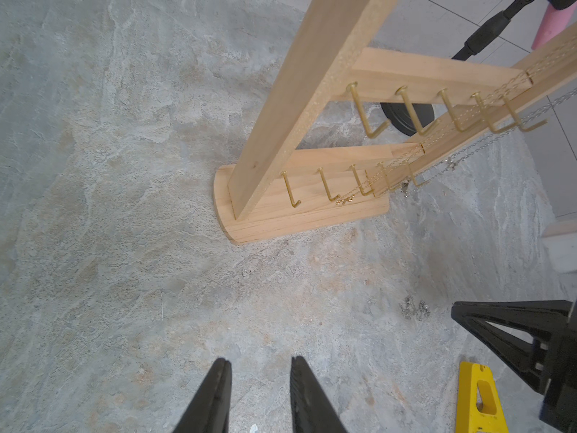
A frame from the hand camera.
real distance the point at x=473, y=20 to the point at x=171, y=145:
627mm
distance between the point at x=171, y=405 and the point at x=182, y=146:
238mm
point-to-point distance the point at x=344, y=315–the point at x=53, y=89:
385mm
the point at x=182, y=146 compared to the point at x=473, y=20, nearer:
the point at x=182, y=146
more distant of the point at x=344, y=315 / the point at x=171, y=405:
the point at x=344, y=315
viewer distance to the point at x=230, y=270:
247mm
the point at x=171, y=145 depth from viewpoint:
261mm
